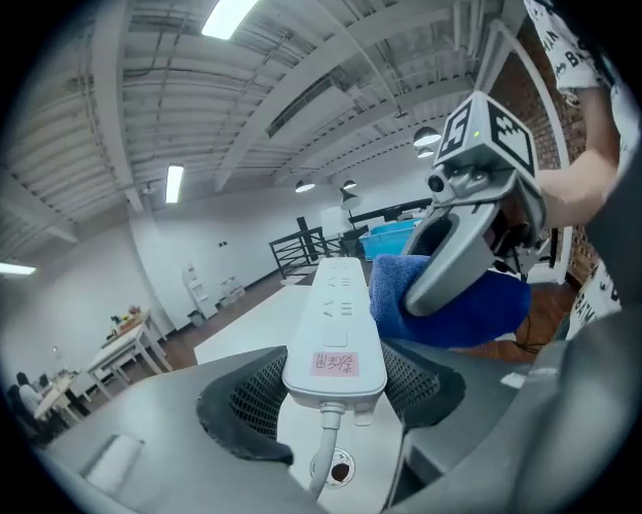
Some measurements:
is the spot at <258, 252> more distant from the lens than the power strip near <335, 328>

Yes.

camera-to-spot at <313, 163> minus camera-to-spot at <339, 393>? Measure in centimeters.

410.1 cm.

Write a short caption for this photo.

A gripper holds a white power strip while another handheld gripper holds a blue cloth beside it in a large white room.

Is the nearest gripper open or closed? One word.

Closed

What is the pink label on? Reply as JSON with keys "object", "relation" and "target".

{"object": "pink label", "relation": "on", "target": "white power strip"}

